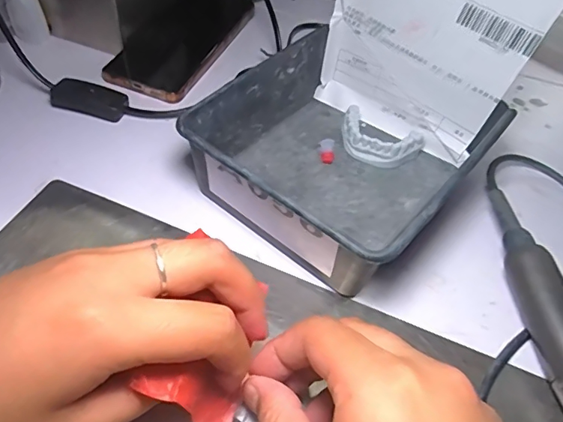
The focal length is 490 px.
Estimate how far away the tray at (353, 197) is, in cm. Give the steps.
Edge pixels: (213, 92), (409, 244)
True size ≈ 17.0 cm
Apparent size = √((409 - 213)² + (244 - 92)²) = 248 px
Depth = focal length × true size / apparent size = 490 × 17.0 / 248 = 33.6 cm
